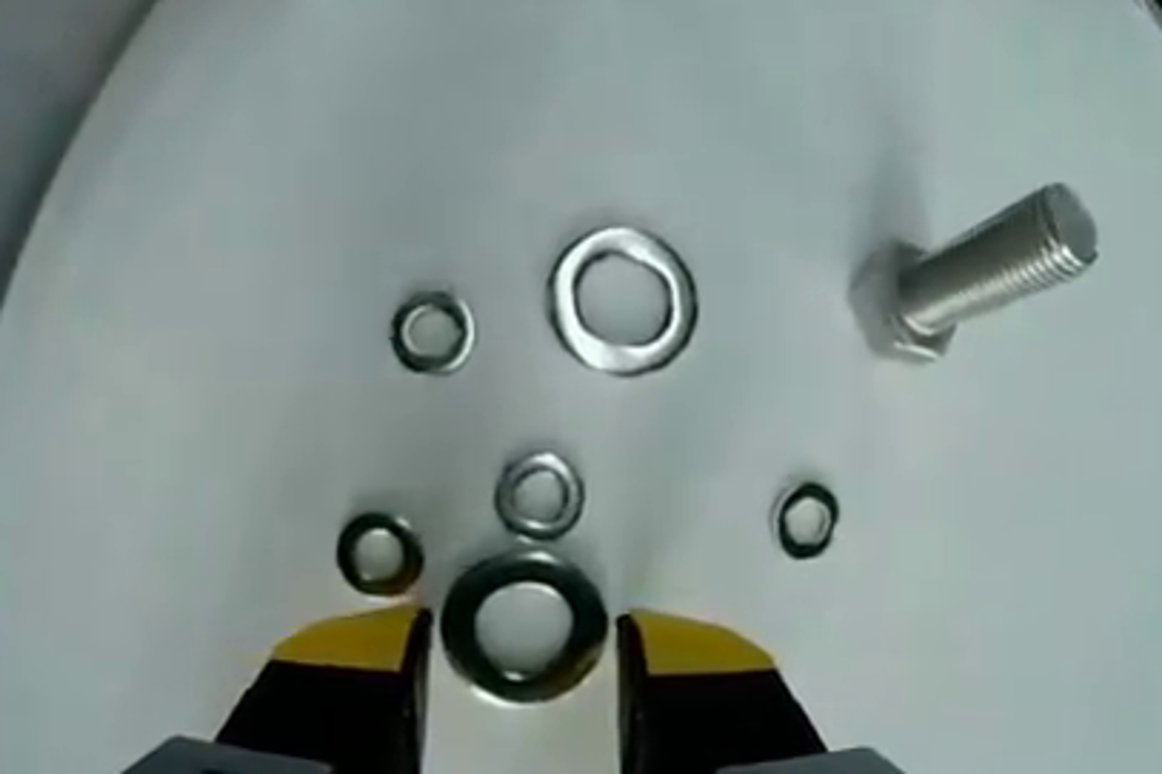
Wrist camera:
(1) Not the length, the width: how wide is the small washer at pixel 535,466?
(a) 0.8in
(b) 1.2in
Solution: a
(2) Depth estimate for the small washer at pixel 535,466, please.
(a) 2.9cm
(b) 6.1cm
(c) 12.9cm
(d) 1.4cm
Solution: c
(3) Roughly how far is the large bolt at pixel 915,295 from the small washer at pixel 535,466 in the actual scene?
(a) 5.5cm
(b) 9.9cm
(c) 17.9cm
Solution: b
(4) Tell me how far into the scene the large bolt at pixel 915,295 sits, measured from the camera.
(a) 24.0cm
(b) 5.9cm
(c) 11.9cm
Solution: c
